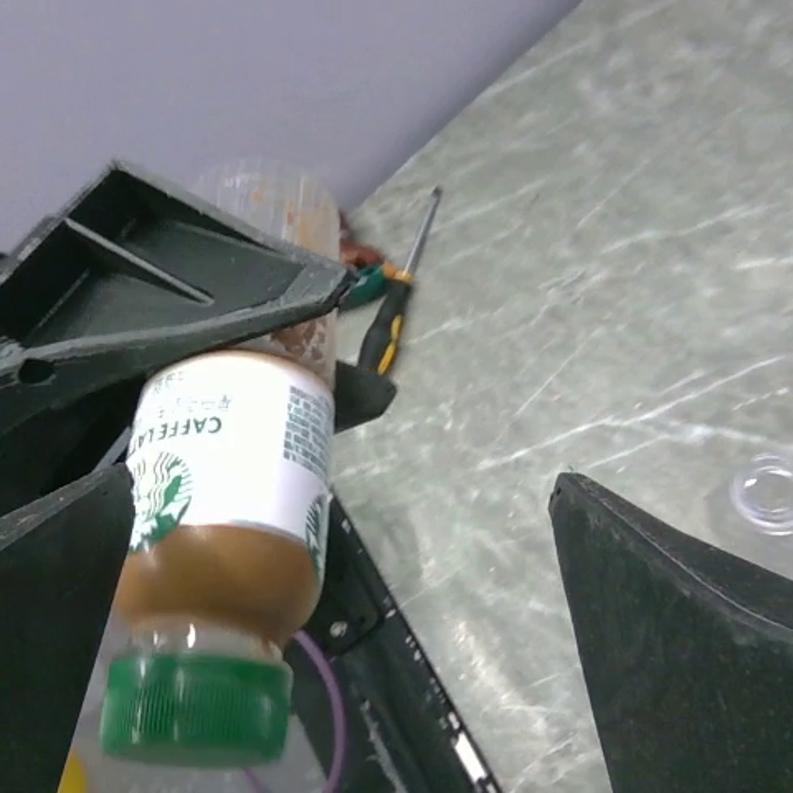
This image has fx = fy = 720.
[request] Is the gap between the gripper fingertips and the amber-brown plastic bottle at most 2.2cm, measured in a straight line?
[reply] Nope.
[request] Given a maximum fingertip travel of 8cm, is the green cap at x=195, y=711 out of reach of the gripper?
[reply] Nope.
